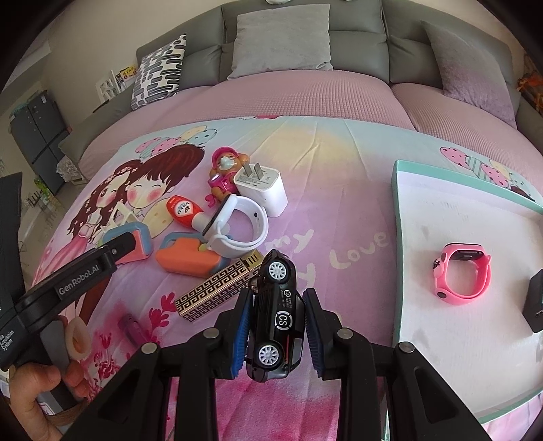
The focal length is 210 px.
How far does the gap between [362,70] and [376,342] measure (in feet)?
2.986

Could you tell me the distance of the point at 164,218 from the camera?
0.229 metres

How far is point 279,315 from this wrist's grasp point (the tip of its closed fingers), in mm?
33

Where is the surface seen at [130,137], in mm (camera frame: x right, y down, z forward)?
(-549, -385, 578)

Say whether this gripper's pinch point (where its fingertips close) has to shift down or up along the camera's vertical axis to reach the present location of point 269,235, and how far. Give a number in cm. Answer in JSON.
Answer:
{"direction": "up", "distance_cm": 4.0}

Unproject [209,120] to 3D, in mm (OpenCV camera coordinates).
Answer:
(-153, -275, 408)

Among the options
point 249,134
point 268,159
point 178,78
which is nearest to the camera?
point 268,159

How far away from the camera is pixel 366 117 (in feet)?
1.064

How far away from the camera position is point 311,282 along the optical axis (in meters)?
0.158

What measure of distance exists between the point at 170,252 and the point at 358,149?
247mm

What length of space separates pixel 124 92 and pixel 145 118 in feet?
2.396

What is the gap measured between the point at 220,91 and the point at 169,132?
28.3 centimetres

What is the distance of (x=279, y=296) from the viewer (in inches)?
4.00

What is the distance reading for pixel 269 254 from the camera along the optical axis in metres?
0.116

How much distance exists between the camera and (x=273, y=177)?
175 millimetres

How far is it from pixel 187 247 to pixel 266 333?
0.384 ft

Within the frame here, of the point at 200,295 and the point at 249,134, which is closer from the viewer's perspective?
the point at 200,295

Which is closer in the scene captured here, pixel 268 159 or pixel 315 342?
pixel 315 342

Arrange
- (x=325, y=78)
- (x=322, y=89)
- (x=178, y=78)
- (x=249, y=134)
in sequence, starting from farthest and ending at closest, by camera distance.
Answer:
1. (x=178, y=78)
2. (x=325, y=78)
3. (x=322, y=89)
4. (x=249, y=134)

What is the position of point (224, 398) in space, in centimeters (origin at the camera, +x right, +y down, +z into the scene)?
(-3.7, 11.4, 11.4)

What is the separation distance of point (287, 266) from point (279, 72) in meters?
0.749

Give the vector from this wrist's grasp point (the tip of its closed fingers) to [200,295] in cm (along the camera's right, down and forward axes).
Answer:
(-5.7, 0.5, 1.5)

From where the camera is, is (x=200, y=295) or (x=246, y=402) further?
(x=200, y=295)

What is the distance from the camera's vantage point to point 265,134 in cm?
28.9

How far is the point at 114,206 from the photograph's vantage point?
0.267 m

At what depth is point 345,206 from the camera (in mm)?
191

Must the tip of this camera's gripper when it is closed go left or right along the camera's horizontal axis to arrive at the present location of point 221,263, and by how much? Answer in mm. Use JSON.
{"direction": "left", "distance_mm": 44}
